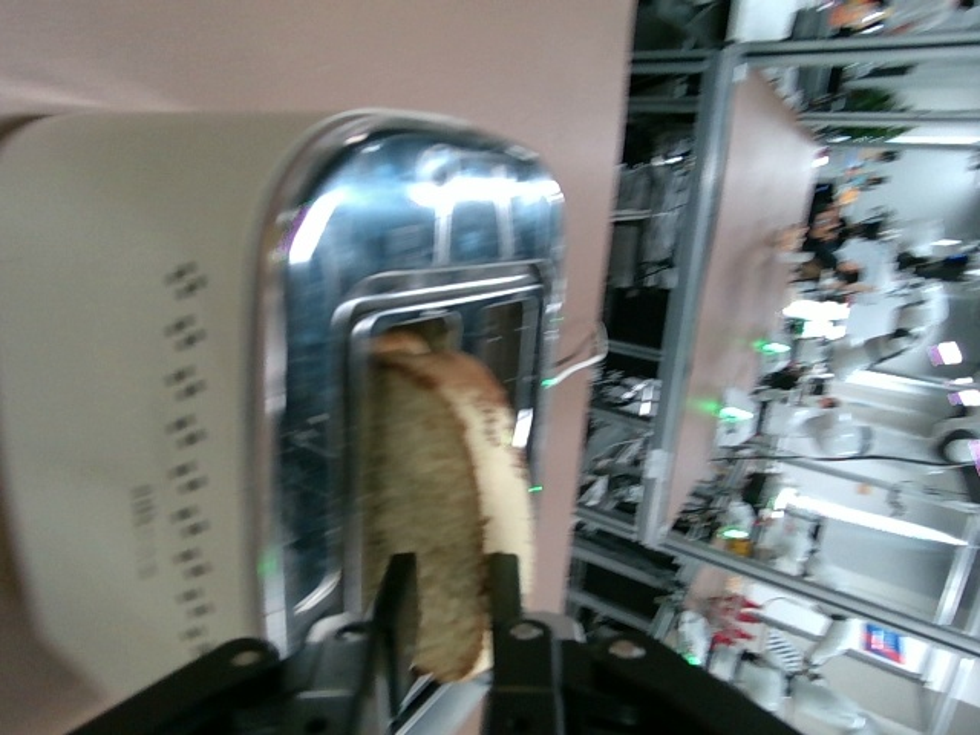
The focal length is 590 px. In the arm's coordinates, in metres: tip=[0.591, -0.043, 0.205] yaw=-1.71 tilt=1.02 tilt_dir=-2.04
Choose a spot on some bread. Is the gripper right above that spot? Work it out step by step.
Bread: pixel (444, 496)
Spot straight below the gripper: (454, 585)
Offset right in the image ≈ 0.008 m
Offset up in the image ≈ 0.022 m
Image right, in the arm's axes = (cos(yaw), sin(yaw)) = (cos(-1.71), sin(-1.71)) = (-0.139, -0.990)
Image up, in the arm's axes = (-sin(yaw), cos(yaw)) = (0.990, -0.139)
Move = offset right * image right + offset up * image up = 0.008 * (-0.139, -0.990) + 0.022 * (0.990, -0.139) = (0.021, -0.011) m
New position = tip + move = (0.591, -0.043) + (0.021, -0.011) = (0.612, -0.054) m
Distance to move = sqrt(0.021^2 + (-0.011)^2) = 0.024 m
Lined up (within 0.02 m)? 0.024 >= 0.02, so no
